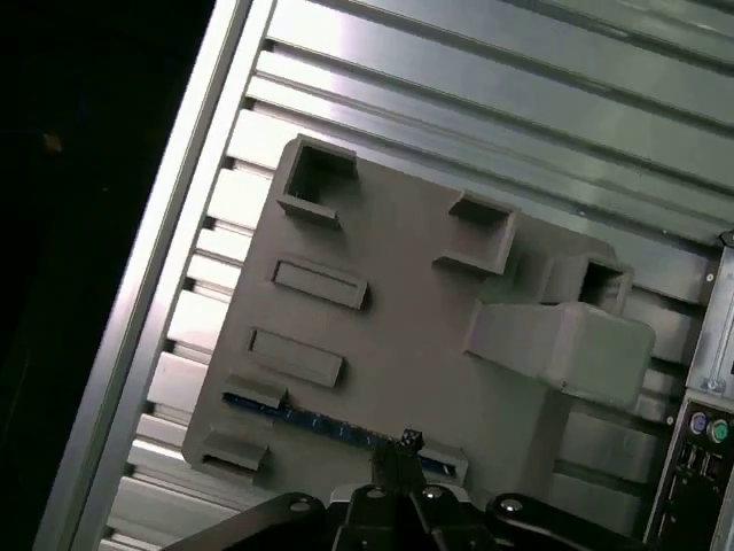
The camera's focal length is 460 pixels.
Q1. depth check: point (631, 527) vs point (51, 292), which is farther
A1. point (51, 292)

Q2. In this picture, how far from the camera is point (288, 44) in m? A rough figure will do.
A2. 0.29 meters

Q3. What's the range from the camera to point (374, 495) in m? A rough figure will do.
A3. 0.11 meters

